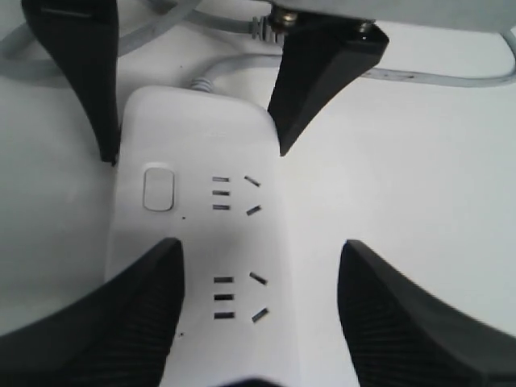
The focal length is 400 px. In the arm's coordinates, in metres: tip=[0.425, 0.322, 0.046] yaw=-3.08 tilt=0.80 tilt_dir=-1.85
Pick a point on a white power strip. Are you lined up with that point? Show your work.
White power strip: pixel (199, 152)
Going straight down, the gripper lands at: (235, 295)
Error right in the image ≈ -0.017 m
Error up in the image ≈ 0.055 m
Image right, in the arm's axes = (cos(yaw), sin(yaw)) = (cos(-3.08), sin(-3.08)) = (-0.998, -0.062)
Image up, in the arm's axes = (-sin(yaw), cos(yaw)) = (0.062, -0.998)
Move = error right × image right + error up × image up = -0.017 × (-0.998, -0.062) + 0.055 × (0.062, -0.998) = (0.020, -0.054) m
Goal = tip + move = (0.425, 0.322) + (0.020, -0.054) = (0.445, 0.268) m
Distance to move = √(0.020² + (-0.054)²) = 0.058 m
Lined up (within 0.02 m)? 0.058 ≥ 0.02, so no
